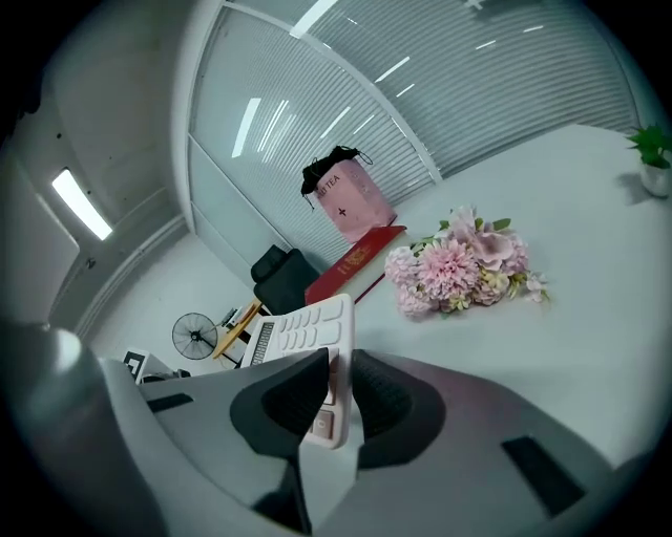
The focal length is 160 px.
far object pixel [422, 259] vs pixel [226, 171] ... pixel [226, 171]
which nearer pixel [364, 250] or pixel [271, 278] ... pixel [364, 250]
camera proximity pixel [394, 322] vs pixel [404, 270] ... pixel [404, 270]
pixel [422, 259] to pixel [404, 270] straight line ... 2.1cm
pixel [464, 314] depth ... 15.0cm
